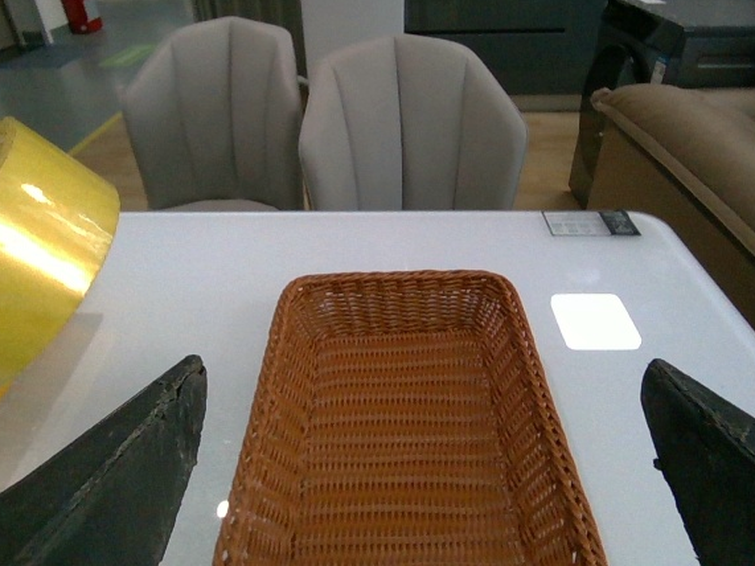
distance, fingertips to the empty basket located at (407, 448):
0.39 meters.
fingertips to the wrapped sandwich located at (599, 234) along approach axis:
Not found.
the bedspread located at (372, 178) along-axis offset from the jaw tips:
Not visible.
